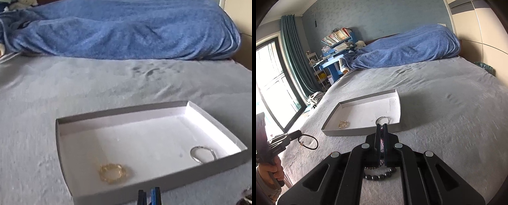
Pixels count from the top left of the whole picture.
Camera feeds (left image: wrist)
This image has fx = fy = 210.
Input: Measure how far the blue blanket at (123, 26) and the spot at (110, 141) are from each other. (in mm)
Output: 799 mm
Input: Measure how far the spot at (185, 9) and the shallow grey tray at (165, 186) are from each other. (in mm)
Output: 1120 mm
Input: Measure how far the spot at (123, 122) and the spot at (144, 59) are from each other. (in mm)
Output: 635 mm
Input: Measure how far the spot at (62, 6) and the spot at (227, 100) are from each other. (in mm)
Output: 1086 mm
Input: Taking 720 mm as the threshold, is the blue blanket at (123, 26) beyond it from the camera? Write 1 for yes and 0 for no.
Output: 1
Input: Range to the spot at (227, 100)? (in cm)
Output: 59.1 cm
